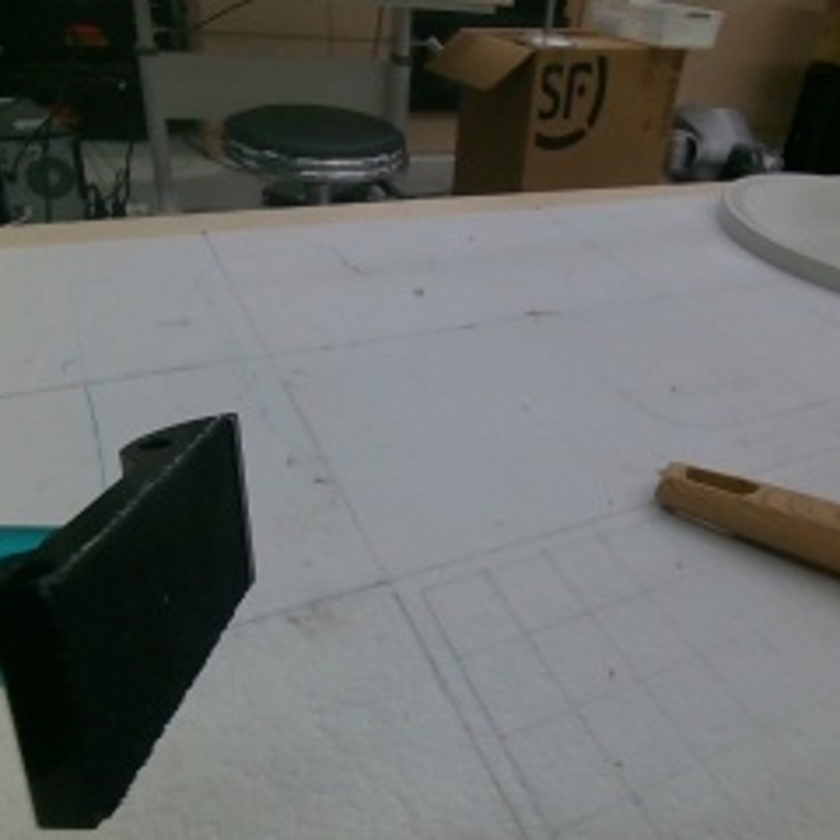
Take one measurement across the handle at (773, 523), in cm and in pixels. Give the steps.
Real size ≈ 1.7 cm
Edges: (767, 543), (785, 490)
Apparent size = √((785 - 767)² + (543 - 490)²) = 56 px
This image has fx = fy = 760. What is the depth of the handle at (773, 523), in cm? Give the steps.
Distance = focal length · real size / apparent size = 760 · 1.7 / 56 = 23.1 cm
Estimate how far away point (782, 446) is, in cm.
28.1
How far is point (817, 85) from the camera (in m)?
2.34
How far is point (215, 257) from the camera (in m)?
0.36
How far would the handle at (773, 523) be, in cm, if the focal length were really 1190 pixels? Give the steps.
Distance = focal length · real size / apparent size = 1190 · 1.7 / 56 = 36.1 cm
